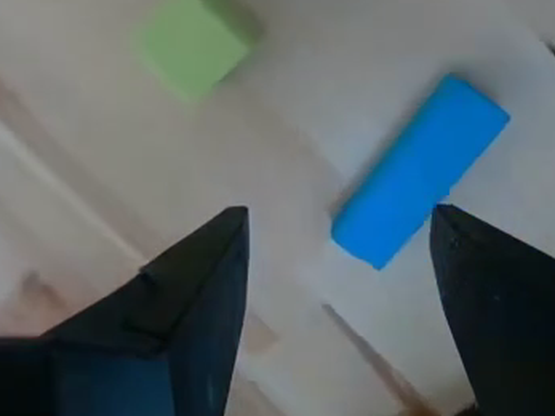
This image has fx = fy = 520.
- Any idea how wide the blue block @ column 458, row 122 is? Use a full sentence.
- To fit around the blue block @ column 458, row 122, the fingers should spread 27 mm.
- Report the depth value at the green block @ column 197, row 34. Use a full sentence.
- The z-distance from the camera to the green block @ column 197, row 34 is 163 mm.
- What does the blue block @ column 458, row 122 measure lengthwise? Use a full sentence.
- Along its longest axis, the blue block @ column 458, row 122 measures 76 mm.
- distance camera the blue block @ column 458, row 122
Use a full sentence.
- From where the picture was taken, the blue block @ column 458, row 122 is about 185 mm away.
